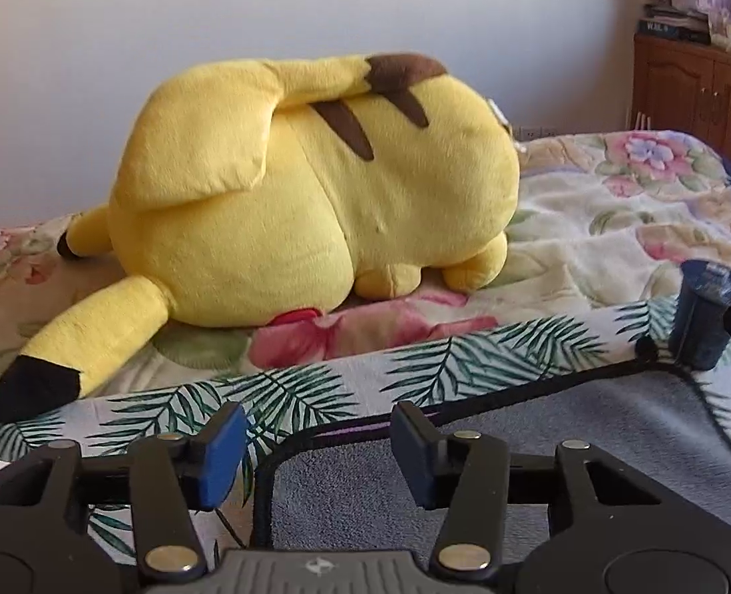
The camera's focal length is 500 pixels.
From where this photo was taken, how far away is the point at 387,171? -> Approx. 41.3cm
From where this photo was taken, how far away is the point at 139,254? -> Approx. 36.4cm
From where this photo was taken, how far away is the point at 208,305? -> Approx. 38.0cm
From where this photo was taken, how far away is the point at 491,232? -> Approx. 45.5cm
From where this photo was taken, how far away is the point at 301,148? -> Approx. 39.9cm
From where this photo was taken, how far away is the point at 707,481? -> Approx. 22.2cm
